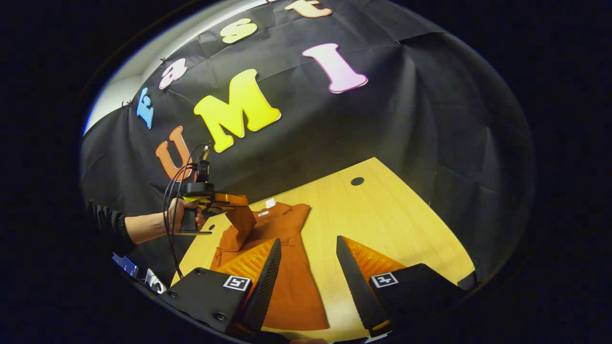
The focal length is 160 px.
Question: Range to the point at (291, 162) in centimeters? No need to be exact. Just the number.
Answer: 68

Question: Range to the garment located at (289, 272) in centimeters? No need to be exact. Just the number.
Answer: 33

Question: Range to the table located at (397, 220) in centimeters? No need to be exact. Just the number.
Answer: 34

